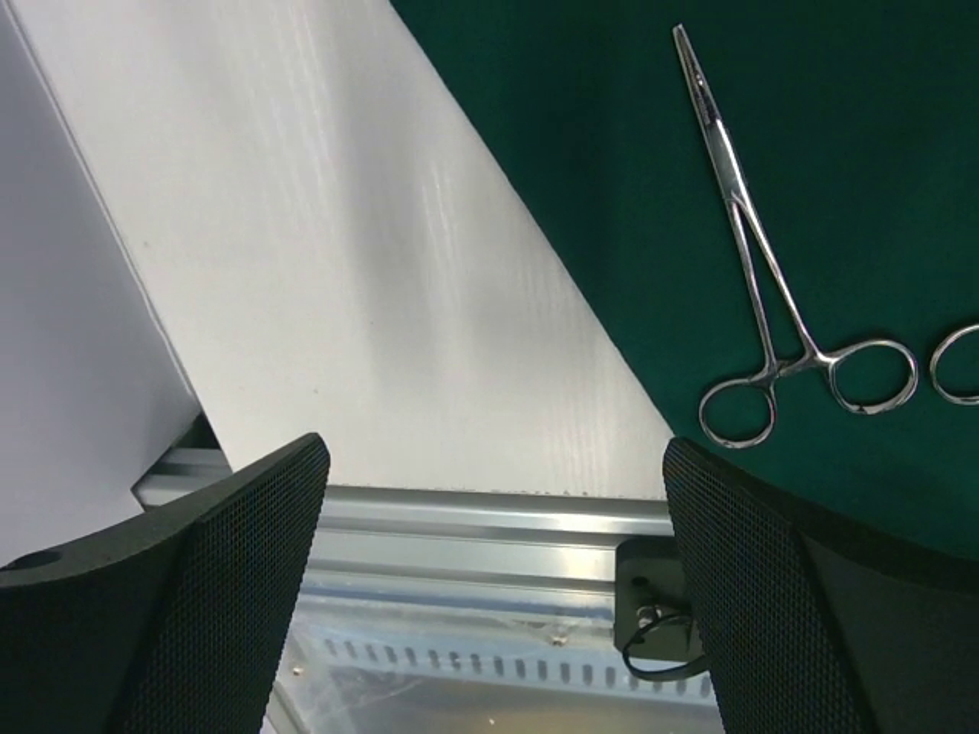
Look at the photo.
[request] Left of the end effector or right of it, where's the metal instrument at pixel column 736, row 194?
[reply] right
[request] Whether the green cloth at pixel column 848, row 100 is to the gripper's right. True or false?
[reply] true
